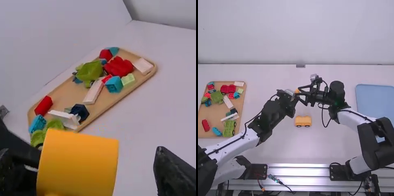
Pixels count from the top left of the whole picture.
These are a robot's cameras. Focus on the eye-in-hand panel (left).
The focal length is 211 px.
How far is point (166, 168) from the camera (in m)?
0.080
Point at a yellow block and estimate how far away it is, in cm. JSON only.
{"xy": [77, 163], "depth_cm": 8.4}
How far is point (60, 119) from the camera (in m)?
0.528
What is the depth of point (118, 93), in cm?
52.9
